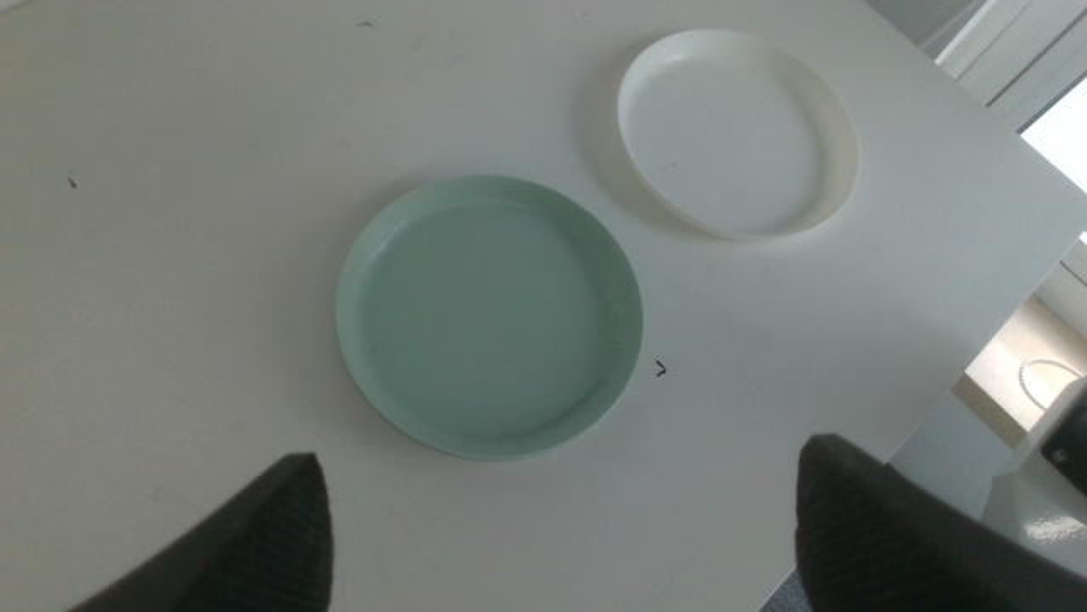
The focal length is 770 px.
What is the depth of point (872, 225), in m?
0.59
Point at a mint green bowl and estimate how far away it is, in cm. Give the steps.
Location: (488, 300)
Endpoints: (337, 317), (641, 317)
Size in pixels = 641 - 337 = 304 px
True size ≈ 18.9 cm
Distance from the camera = focal length × true size / size in pixels = 770 × 18.9 / 304 = 47.9 cm
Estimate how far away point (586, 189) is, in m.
0.56
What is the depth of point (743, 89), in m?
0.64
